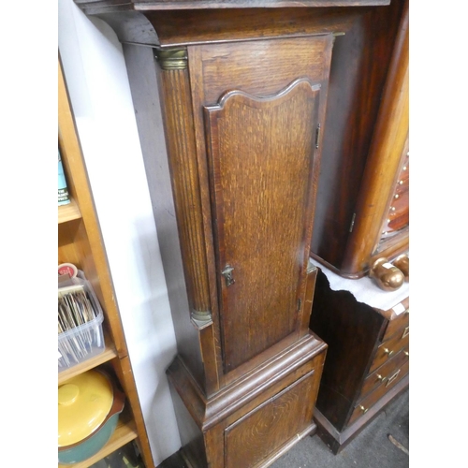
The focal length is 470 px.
[request] Straight-line distance, the wooden cabinet @ (358, 353) to the reeded column @ (184, 178)?
a: 1590 millimetres b: 1027 millimetres c: 663 millimetres
[reply] b
[request] Distance between the wooden door panel @ (261, 211) and the book @ (62, 184) please
a: 503 millimetres b: 934 millimetres c: 1735 millimetres
[reply] a
[request] Please identify which of the wooden door panel @ (261, 211) and the spot at (90, 385) is nearest the camera.
a: the spot at (90, 385) b: the wooden door panel @ (261, 211)
[reply] b
[request] What is the Euclidean distance between the spot at (90, 385) and the spot at (332, 286)?
a: 895 millimetres b: 255 millimetres c: 478 millimetres
[reply] a
[request] Work out how far the wooden cabinet @ (358, 353) is from the camera's viewpoint.
a: 3399 millimetres b: 1723 millimetres c: 874 millimetres
[reply] b
[request] distance from camera to the book @ (62, 184)?
a: 1841 millimetres b: 1153 millimetres c: 722 millimetres d: 452 millimetres
[reply] b
